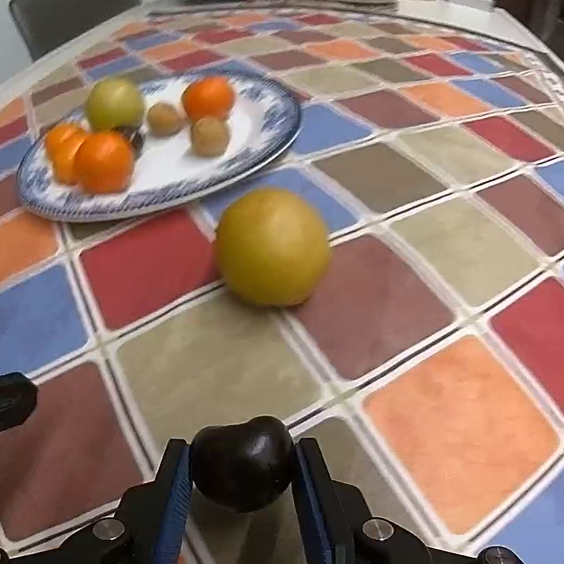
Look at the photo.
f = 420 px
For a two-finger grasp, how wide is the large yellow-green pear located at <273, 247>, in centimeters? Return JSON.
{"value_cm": 4.8}
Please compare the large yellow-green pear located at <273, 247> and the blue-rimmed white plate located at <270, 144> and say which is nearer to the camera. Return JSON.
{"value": "large yellow-green pear"}
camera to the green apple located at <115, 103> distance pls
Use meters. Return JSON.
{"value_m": 0.270}
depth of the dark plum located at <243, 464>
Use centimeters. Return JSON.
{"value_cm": 10.4}
